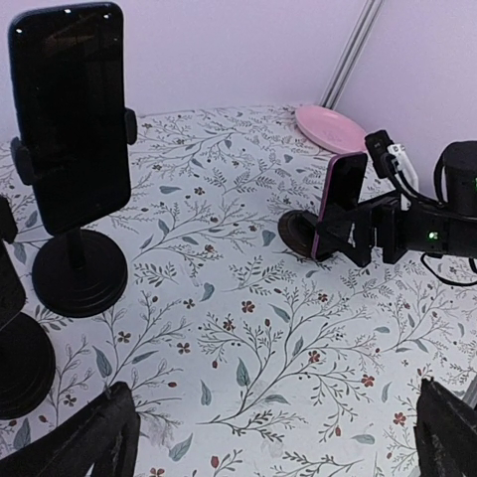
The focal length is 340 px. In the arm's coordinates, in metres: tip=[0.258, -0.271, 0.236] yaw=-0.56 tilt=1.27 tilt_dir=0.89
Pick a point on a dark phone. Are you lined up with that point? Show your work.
Dark phone: at (345, 169)
Going straight down, the gripper lands at: (187, 467)
Error right in the image ≈ 0.121 m
Error up in the image ≈ 0.308 m
Image right, in the arm's axes = (cos(yaw), sin(yaw)) = (cos(-0.56), sin(-0.56)) = (0.847, -0.531)
Image up, in the arm's axes = (-sin(yaw), cos(yaw)) = (0.531, 0.847)
Move = error right × image right + error up × image up = 0.121 × (0.847, -0.531) + 0.308 × (0.531, 0.847) = (0.266, 0.197) m
New position = tip + move = (0.258, -0.271) + (0.266, 0.197) = (0.524, -0.074) m
Length of the move = √(0.266² + 0.197²) = 0.331 m
Lined up (within 0.02 m)? 0.331 ≥ 0.02, so no
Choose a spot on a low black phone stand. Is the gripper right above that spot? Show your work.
Low black phone stand: at (80, 267)
Going straight down, the gripper lands at: (187, 467)
Error right in the image ≈ -0.145 m
Error up in the image ≈ 0.176 m
Image right, in the arm's axes = (cos(yaw), sin(yaw)) = (cos(-0.56), sin(-0.56)) = (0.847, -0.531)
Image up, in the arm's axes = (-sin(yaw), cos(yaw)) = (0.531, 0.847)
Move = error right × image right + error up × image up = -0.145 × (0.847, -0.531) + 0.176 × (0.531, 0.847) = (-0.029, 0.226) m
New position = tip + move = (0.258, -0.271) + (-0.029, 0.226) = (0.229, -0.045) m
Length of the move = √((-0.029)² + 0.226²) = 0.228 m
Lined up (within 0.02 m)? 0.228 ≥ 0.02, so no
